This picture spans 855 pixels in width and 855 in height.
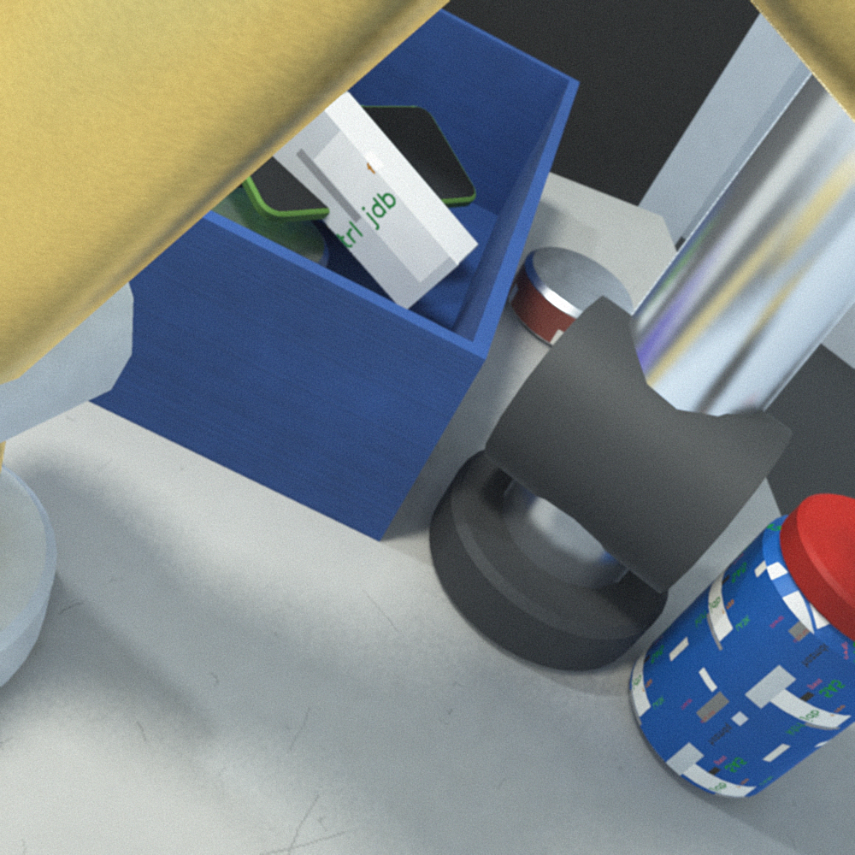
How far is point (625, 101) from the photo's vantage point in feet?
2.94

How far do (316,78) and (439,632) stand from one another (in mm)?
320

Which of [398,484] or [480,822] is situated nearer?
[480,822]

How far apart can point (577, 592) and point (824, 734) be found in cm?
11.6

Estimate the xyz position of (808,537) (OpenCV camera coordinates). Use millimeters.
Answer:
(147, 42, 365)

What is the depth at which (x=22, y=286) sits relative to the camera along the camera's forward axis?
0.19m

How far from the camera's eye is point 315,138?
0.50 metres

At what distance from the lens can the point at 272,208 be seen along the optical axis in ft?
1.62

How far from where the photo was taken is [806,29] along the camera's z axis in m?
0.14

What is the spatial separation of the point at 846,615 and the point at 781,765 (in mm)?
92

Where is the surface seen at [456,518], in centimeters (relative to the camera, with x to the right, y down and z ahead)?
(1.4, 4.2, 43.9)

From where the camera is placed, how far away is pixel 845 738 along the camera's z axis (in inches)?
19.18

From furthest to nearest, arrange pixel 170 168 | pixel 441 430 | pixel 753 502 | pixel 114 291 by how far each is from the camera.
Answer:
pixel 753 502
pixel 441 430
pixel 114 291
pixel 170 168

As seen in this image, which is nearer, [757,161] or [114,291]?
[114,291]

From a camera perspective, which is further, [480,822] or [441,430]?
[441,430]

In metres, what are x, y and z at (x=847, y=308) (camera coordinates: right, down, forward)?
(0.170, -0.048, 0.383)

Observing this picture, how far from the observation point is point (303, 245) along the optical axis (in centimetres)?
53.9

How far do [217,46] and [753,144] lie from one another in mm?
2652

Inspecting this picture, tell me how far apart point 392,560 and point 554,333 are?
24.3 centimetres

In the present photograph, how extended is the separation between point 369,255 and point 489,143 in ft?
0.78

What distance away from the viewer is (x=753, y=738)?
1.285 ft

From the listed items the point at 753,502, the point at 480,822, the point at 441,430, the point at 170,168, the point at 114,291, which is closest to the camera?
the point at 170,168

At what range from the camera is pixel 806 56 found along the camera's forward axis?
14.2cm
